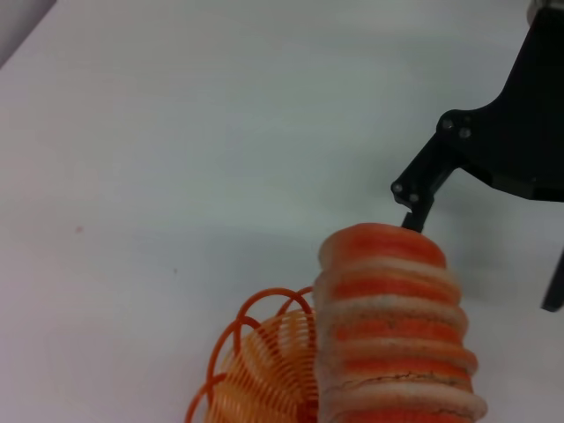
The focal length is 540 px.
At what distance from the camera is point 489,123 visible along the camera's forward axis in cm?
25.2

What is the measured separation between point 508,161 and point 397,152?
0.180 meters

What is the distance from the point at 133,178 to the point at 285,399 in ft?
0.678

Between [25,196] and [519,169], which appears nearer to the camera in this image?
[519,169]

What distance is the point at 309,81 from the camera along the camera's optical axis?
480mm

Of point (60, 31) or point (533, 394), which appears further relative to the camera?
point (60, 31)

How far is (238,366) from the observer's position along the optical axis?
0.911 feet

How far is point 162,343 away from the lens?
0.321 meters

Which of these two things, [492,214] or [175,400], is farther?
[492,214]

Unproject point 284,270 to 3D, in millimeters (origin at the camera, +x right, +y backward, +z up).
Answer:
(5, -353, -37)

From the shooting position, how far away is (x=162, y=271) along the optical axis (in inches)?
13.87

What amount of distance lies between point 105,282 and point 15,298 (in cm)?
5.4

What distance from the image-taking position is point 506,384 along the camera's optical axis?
0.305 m

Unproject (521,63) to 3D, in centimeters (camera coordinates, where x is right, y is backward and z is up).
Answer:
(11.4, -25.2, 7.0)

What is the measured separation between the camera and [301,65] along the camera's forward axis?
49.5 cm

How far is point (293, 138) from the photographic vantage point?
0.433 m

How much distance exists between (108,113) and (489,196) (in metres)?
0.309

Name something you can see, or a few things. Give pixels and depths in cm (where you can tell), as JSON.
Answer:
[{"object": "basket", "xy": [260, 361], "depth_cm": 28.7}, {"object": "long bread", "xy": [392, 338]}]
